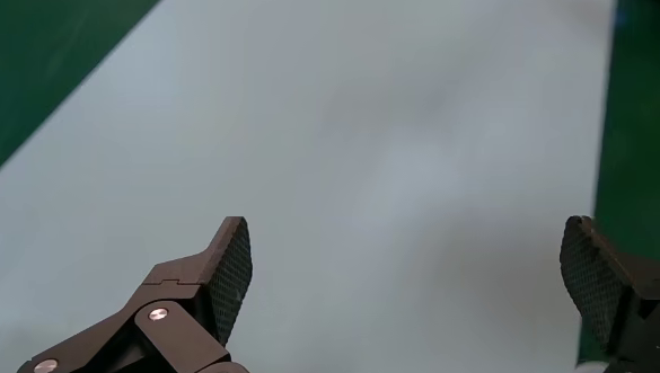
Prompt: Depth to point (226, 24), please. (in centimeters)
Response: 56.6 centimeters

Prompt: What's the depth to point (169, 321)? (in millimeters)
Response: 106 millimeters

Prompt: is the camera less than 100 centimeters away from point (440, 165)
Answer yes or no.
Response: yes

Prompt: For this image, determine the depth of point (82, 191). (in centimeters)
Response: 44.3 centimeters

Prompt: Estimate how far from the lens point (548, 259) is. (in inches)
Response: 21.0 inches

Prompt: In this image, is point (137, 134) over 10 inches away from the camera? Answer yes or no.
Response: yes

